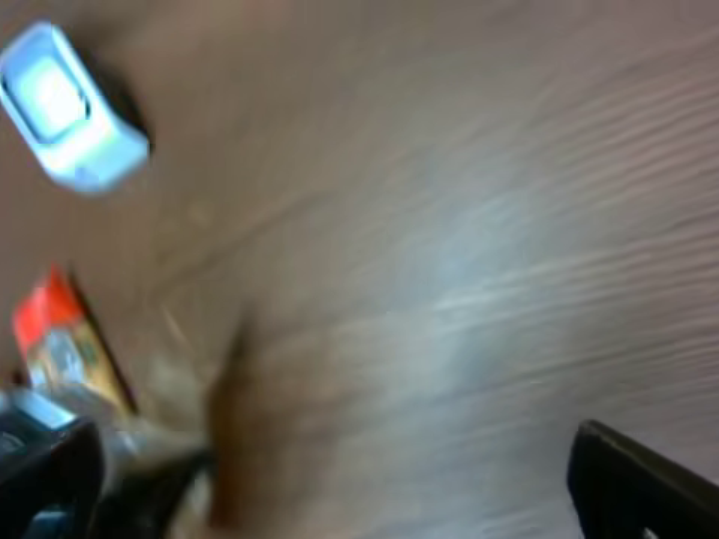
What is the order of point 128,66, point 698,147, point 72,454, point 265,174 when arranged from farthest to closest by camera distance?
point 128,66 → point 265,174 → point 698,147 → point 72,454

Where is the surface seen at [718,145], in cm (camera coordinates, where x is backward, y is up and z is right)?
(-34.2, 8.4, 24.4)

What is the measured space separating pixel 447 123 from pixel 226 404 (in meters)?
0.312

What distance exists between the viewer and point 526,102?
1.248ft

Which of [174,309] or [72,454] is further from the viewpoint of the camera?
[174,309]

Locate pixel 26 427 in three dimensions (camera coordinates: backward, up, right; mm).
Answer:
(-205, -70, -147)

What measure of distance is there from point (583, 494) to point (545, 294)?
29.2 cm

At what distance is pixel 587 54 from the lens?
0.370 m

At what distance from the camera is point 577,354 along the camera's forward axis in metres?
0.358

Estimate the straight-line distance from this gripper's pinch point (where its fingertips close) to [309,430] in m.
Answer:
0.337

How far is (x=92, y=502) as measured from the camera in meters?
0.087

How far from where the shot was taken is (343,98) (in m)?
0.426

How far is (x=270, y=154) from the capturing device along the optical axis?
0.443m

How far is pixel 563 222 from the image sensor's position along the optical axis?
0.367m

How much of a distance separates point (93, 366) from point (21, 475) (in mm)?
448

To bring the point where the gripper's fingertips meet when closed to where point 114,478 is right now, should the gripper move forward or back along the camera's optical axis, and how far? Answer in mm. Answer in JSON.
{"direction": "forward", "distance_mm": 163}

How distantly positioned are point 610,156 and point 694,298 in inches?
4.46

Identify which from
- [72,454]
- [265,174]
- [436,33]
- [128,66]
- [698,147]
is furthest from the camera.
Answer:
[128,66]

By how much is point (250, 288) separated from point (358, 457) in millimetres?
174

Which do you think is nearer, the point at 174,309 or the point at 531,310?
the point at 531,310

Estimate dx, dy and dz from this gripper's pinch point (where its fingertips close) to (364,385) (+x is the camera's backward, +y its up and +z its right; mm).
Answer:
(-307, -61, 9)

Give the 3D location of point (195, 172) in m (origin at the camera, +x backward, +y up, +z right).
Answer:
(-0.467, 0.094, -0.161)

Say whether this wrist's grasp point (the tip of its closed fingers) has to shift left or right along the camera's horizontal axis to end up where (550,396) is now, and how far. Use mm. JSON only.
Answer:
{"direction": "right", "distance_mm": 144}

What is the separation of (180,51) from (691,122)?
451mm

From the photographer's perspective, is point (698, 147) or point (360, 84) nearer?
point (698, 147)

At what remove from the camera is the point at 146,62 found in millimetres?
495

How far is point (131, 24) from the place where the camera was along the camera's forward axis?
0.505m
